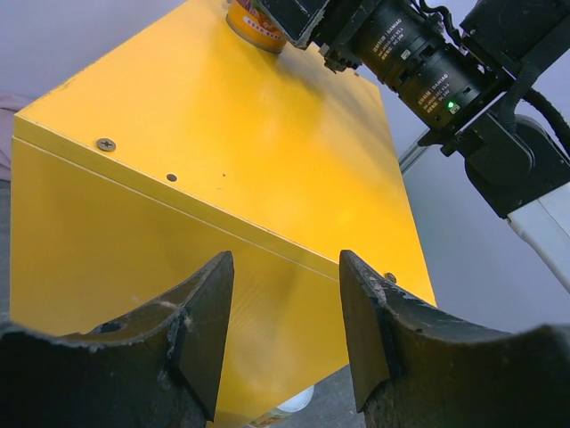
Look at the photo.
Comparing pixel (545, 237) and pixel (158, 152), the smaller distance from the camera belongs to pixel (158, 152).
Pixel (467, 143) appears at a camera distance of twenty-six centimetres.
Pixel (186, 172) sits seventeen centimetres from the camera.
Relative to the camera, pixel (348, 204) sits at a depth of twenty-three centimetres.
